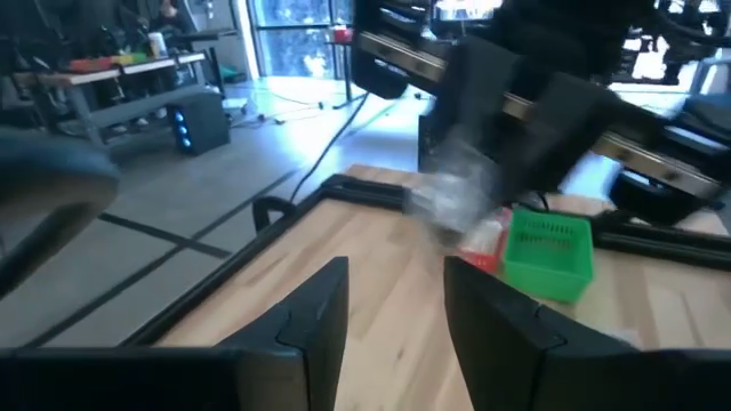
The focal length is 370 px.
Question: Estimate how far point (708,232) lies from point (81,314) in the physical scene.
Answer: 2.36 m

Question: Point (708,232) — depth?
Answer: 0.61 m

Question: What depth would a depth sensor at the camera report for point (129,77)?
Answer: 3.23 m

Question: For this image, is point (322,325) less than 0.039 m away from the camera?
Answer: no

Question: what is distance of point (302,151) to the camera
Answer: 3.57 m

